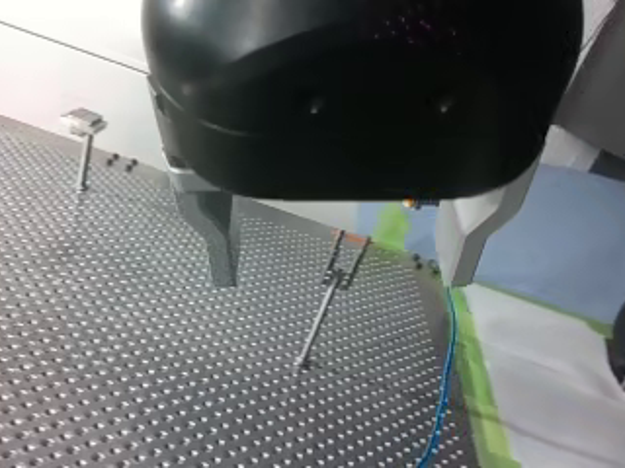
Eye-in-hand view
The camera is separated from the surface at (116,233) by 0.76 m.
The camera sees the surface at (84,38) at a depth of 1.39 m.
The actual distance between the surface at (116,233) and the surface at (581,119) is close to 1.18 m.
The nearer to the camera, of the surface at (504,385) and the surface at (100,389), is the surface at (100,389).
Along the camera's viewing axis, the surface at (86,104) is 1.40 m out.
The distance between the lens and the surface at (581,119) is 1.47 m.
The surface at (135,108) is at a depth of 1.40 m.
